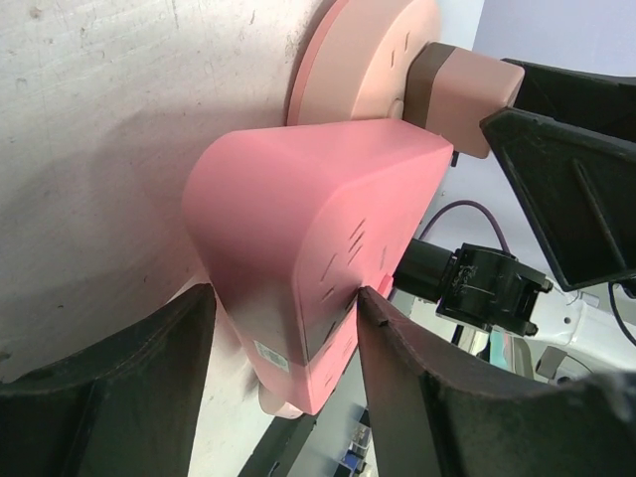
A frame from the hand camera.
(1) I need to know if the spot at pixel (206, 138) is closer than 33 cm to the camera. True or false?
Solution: True.
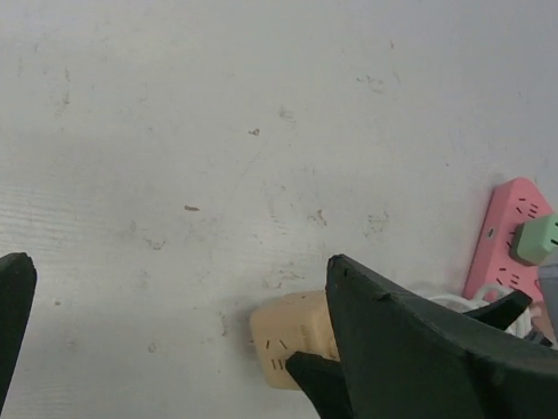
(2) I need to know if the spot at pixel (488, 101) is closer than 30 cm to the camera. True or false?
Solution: False.
